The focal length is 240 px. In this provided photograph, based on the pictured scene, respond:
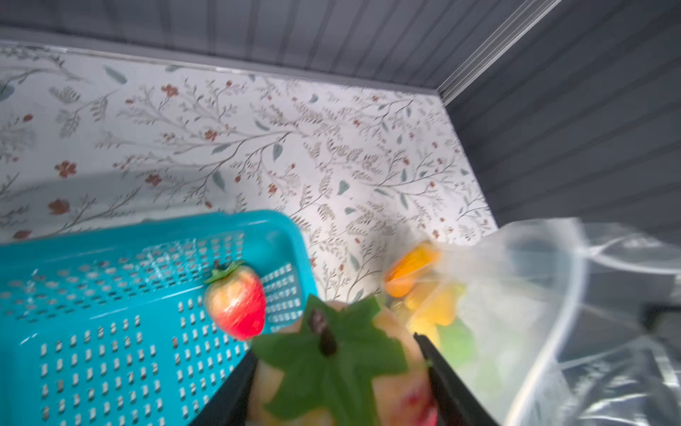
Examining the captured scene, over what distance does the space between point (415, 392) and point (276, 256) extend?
0.20 metres

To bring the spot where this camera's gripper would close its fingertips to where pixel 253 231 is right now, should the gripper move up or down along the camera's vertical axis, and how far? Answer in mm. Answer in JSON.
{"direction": "up", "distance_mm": 35}

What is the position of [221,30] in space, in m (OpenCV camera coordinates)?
(-0.182, -0.260, 0.364)

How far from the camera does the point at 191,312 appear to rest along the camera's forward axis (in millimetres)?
258

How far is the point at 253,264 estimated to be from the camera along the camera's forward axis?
0.884 ft

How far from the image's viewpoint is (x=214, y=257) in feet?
0.76

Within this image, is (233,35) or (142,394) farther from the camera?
(233,35)

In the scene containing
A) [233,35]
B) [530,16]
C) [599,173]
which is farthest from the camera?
[530,16]

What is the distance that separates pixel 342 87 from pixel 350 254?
317 mm

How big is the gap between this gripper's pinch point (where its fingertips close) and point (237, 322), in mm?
187

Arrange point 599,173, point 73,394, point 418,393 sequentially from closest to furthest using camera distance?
1. point 418,393
2. point 73,394
3. point 599,173

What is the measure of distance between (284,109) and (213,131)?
4.80 inches

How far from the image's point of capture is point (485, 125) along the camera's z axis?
624mm

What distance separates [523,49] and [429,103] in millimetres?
214

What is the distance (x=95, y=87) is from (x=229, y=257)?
0.26m

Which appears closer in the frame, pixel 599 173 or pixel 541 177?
pixel 599 173

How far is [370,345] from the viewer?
0.07m

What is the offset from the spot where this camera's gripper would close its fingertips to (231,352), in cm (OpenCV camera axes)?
(-11.9, 9.2, 16.8)

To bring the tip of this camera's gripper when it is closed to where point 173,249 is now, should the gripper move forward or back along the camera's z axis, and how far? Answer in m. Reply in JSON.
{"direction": "forward", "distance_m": 0.100}

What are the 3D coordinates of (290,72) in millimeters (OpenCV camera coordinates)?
(-91, -239, 434)

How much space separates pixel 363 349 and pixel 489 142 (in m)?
0.70

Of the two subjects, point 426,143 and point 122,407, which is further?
point 426,143

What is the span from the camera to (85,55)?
292 millimetres

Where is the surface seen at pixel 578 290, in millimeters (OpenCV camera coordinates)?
(100, 30, 100)

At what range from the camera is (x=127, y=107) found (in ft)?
0.97

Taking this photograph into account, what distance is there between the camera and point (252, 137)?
1.178ft

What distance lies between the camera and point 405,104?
0.56 m
